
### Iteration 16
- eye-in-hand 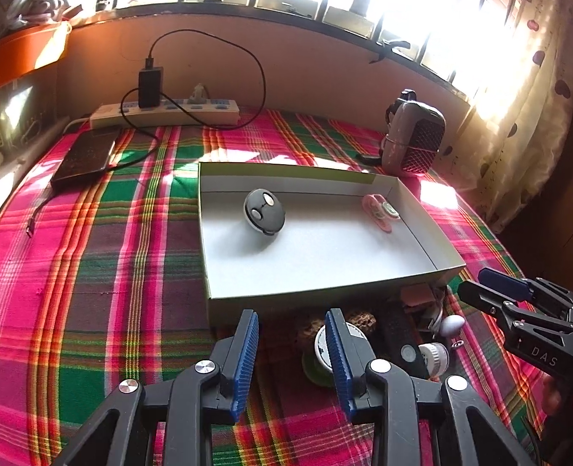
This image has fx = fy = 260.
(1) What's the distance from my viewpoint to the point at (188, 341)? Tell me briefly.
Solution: Approximately 14.3 cm.
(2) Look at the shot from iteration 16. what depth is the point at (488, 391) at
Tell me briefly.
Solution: 15.0 cm.

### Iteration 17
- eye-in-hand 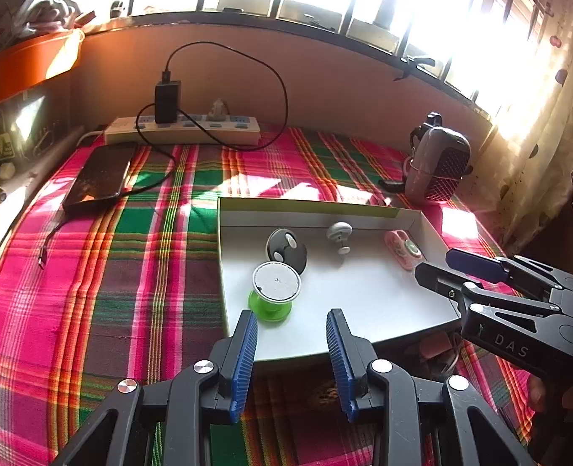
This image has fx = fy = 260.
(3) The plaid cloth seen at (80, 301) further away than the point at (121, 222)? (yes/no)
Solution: No
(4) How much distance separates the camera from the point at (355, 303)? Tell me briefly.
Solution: The camera is 21.4 cm from the point at (355, 303).
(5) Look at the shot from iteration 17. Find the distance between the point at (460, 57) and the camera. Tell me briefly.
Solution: Around 43.8 cm.
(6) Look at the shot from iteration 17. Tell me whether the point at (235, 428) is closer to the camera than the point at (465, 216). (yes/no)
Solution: Yes

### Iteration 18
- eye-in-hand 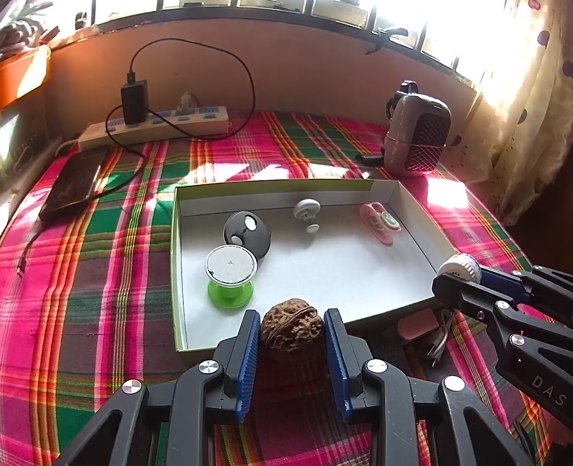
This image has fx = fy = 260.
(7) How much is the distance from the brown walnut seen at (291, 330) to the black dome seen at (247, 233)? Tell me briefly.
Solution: That's roughly 11.1 cm.
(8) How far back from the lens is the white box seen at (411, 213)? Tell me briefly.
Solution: About 26.4 cm.
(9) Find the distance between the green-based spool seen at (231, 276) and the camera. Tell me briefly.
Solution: 15.8 cm from the camera.
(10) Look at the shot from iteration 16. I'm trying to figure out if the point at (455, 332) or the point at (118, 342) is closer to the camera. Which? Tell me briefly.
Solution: The closer one is the point at (118, 342).
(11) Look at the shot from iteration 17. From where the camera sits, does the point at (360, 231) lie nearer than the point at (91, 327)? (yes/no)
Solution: No

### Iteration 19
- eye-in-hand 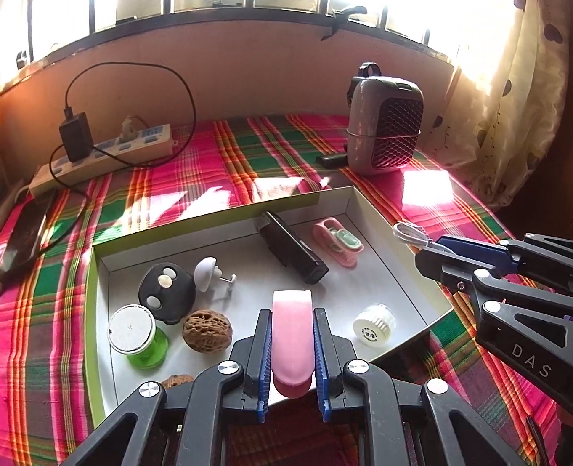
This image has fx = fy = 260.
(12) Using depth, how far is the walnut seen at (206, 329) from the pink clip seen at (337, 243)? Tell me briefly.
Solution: That's roughly 12.2 cm.
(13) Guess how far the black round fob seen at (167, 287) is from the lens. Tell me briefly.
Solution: 15.9 cm, roughly.
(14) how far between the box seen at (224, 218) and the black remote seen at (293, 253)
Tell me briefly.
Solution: Just about 6.4 cm.
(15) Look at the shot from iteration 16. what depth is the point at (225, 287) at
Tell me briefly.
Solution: That's 17.7 cm.
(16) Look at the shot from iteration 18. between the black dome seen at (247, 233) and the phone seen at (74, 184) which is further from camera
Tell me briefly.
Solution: I'd go with the phone.
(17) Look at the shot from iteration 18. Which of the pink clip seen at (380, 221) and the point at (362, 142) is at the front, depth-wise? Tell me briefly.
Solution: The pink clip seen at (380, 221) is the nearer one.
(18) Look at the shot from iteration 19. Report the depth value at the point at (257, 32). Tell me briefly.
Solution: That's 35.1 cm.
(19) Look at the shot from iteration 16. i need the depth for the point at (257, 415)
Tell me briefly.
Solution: Maybe 12.1 cm.
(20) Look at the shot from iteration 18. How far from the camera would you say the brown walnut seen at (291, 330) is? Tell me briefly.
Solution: About 10.5 cm.
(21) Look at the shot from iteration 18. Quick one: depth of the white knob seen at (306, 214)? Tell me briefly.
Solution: The white knob seen at (306, 214) sits about 23.8 cm away.
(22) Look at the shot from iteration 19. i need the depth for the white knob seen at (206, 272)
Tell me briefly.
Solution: Somewhere near 17.3 cm.
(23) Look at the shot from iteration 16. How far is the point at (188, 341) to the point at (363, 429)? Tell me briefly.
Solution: Roughly 12.5 cm in a straight line.
